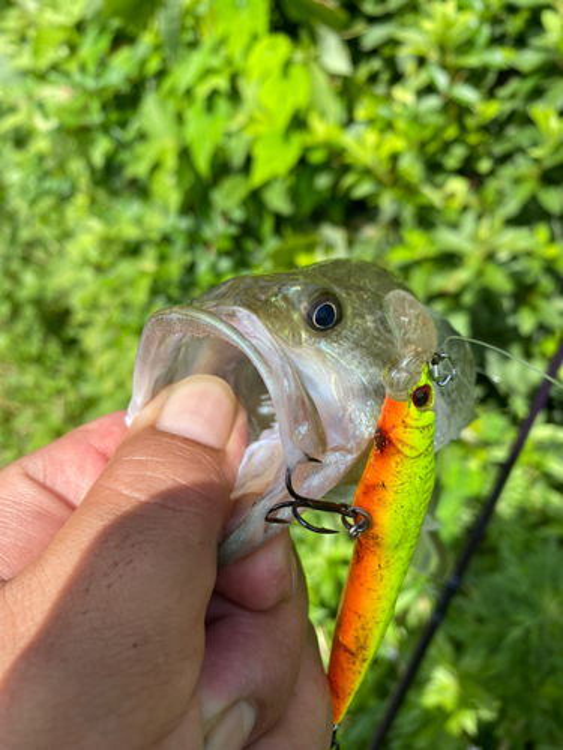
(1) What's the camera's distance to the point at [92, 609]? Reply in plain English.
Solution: It's 4.7 in away.
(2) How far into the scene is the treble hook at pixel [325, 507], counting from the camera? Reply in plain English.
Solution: Roughly 5.4 in.
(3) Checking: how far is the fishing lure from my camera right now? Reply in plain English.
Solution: The fishing lure sits about 5.5 in away.
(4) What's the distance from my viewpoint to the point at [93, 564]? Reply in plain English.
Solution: Roughly 4.9 in.
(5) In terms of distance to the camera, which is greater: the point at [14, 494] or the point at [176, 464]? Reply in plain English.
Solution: It would be the point at [14, 494].
